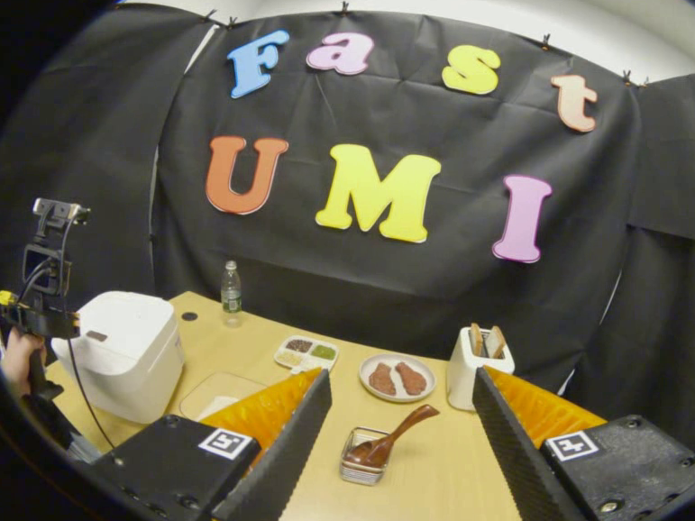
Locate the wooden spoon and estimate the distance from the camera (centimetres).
393,438, 37 cm

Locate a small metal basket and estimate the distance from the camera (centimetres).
361,470, 34 cm

